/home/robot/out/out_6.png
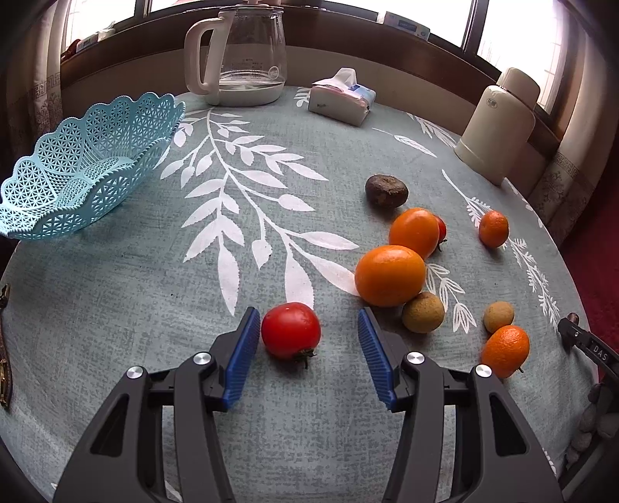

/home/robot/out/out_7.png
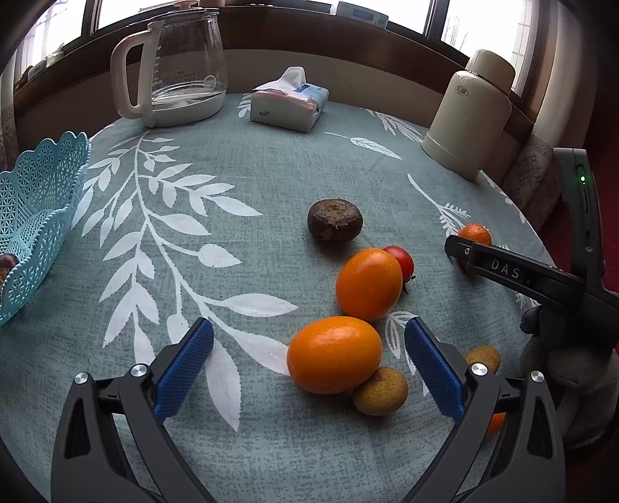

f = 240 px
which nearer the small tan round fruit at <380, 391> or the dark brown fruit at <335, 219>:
The small tan round fruit.
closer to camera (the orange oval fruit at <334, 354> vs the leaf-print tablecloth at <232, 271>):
The orange oval fruit.
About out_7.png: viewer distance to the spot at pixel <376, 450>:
0.087 m.
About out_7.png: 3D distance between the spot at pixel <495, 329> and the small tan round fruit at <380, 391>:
0.137 m.
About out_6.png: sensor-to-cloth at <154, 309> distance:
0.113 m.
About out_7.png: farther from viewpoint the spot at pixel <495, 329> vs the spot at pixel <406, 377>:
The spot at pixel <495, 329>.
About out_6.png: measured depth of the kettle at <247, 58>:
0.280 m.
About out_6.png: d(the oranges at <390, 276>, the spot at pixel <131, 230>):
0.182 m.
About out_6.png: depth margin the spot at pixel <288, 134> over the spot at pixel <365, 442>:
0.175 m.
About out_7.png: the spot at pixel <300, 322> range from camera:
0.131 m.
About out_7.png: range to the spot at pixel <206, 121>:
0.293 m.
